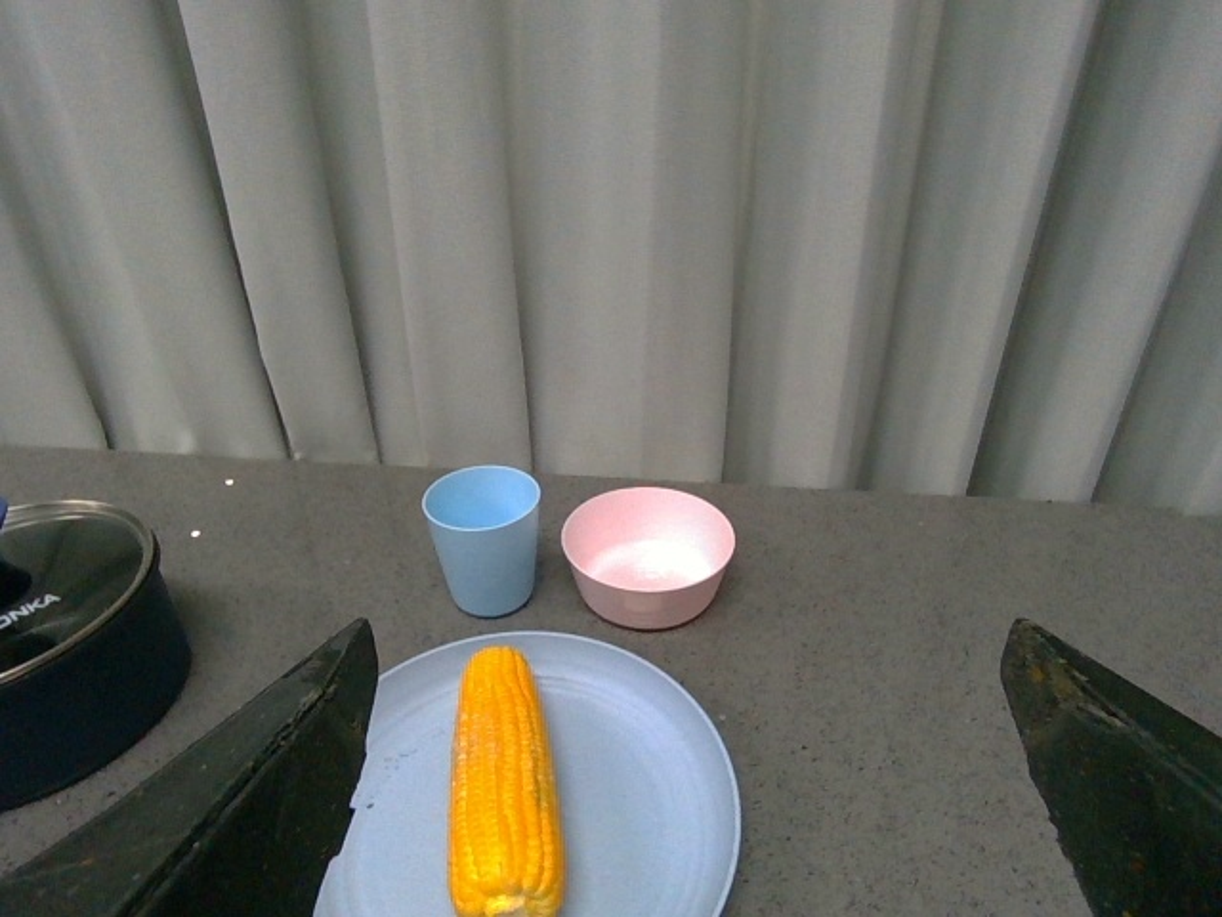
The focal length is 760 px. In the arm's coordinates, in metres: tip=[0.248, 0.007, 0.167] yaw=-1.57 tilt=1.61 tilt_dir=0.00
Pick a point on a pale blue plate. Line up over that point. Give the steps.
Pale blue plate: pixel (631, 765)
Going straight down, the gripper lands: below the image
Error right in the image ≈ -0.005 m
Error up in the image ≈ 0.208 m
Image right, in the arm's axes = (cos(yaw), sin(yaw)) = (cos(-1.57), sin(-1.57)) = (0.001, -1.000)
Image up, in the arm's axes = (-sin(yaw), cos(yaw)) = (1.000, 0.001)
Move = error right * image right + error up * image up = -0.005 * (0.001, -1.000) + 0.208 * (1.000, 0.001) = (0.208, 0.005) m
Goal = tip + move = (0.248, 0.007) + (0.208, 0.005) = (0.456, 0.012) m
Length of the move = sqrt(0.208^2 + 0.005^2) = 0.208 m
Lined up to begin with (within 0.02 m)? 0.208 >= 0.02, so no
